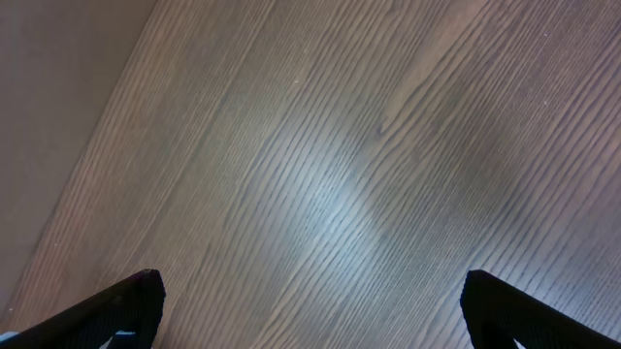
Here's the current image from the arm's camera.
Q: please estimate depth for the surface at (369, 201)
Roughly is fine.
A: 387 millimeters
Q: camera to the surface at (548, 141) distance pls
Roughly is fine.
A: 344 millimeters
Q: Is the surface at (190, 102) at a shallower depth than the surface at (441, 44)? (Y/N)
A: N
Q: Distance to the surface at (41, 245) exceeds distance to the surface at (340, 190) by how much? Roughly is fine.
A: 103 millimeters
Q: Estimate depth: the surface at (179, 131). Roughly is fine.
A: 445 millimeters
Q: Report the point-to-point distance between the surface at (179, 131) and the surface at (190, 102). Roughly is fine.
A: 44 millimeters
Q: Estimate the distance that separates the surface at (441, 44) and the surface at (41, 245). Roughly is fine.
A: 655 millimeters
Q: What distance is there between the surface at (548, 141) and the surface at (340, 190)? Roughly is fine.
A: 238 millimeters
